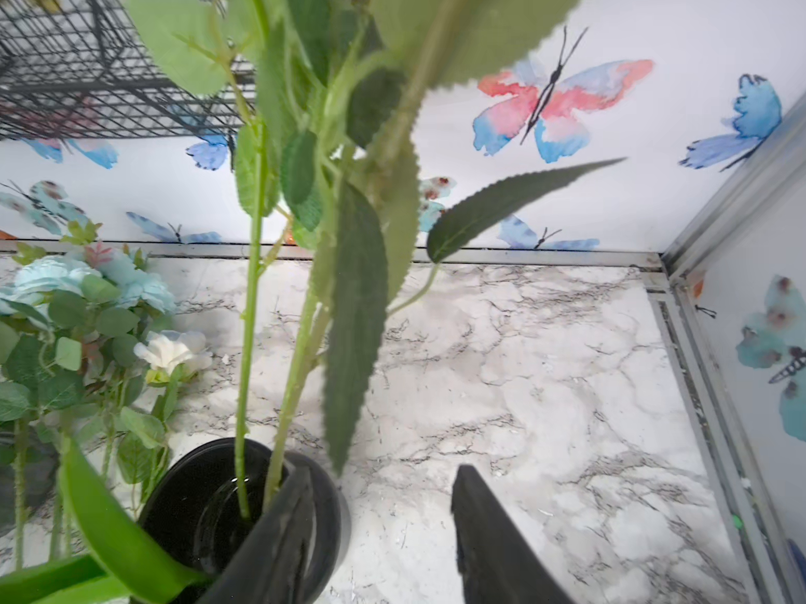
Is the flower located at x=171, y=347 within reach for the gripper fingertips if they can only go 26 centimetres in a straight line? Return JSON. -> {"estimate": false}
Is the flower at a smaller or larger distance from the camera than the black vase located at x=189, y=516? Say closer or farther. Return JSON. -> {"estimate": "farther"}
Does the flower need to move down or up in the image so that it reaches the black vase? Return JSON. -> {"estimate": "down"}
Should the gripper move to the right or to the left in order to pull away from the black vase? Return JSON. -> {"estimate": "right"}
